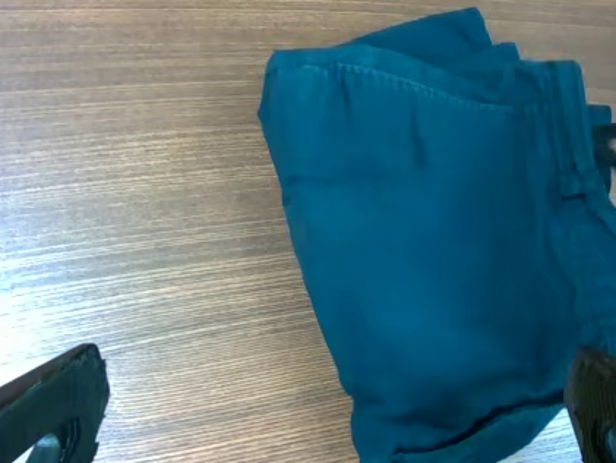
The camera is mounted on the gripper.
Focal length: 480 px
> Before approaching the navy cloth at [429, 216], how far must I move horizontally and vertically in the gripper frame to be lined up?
6.2 cm right and 8.3 cm down
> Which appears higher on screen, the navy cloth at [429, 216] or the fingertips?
the navy cloth at [429, 216]
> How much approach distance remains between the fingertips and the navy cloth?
~22.0 cm
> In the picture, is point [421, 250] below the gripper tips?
no
